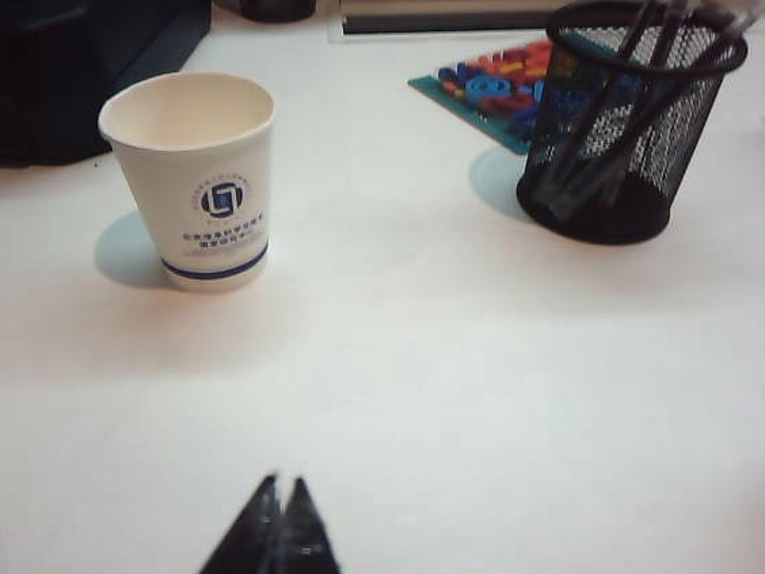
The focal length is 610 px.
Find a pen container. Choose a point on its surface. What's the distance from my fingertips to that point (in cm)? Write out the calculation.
Where the fingertips would meet: at (282, 502), depth ≈ 9.5 cm
Pen container: at (616, 132), depth ≈ 29.0 cm
Forward = object depth − fingertip depth = 29.0 − 9.5 = 19.5 cm
Right of the fingertips ≈ 13.8 cm
Down from the fingertips ≈ -9.6 cm
Distance = √(forward² + right² + down²) = √(19.5² + 13.8² + (-9.6)²) = 25.7 cm
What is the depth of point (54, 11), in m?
0.35
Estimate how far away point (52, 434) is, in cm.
24.2
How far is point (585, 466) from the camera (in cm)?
23.0
